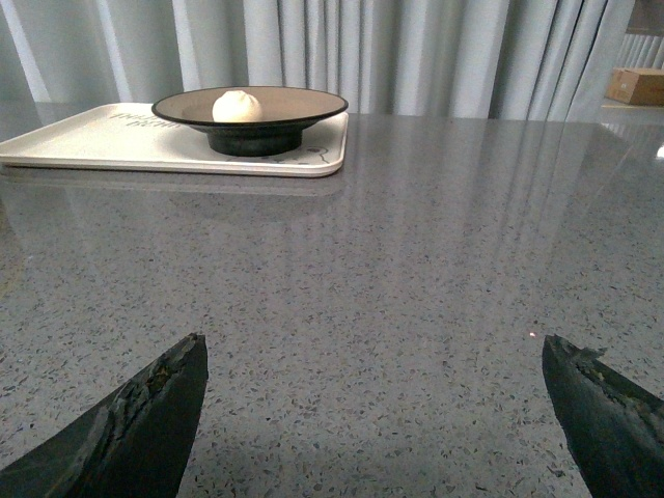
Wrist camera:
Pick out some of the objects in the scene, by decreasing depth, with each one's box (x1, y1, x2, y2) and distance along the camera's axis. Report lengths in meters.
- white curtain: [0, 0, 634, 121], 0.664 m
- white tray: [0, 103, 348, 177], 0.541 m
- cream round object: [212, 90, 262, 122], 0.461 m

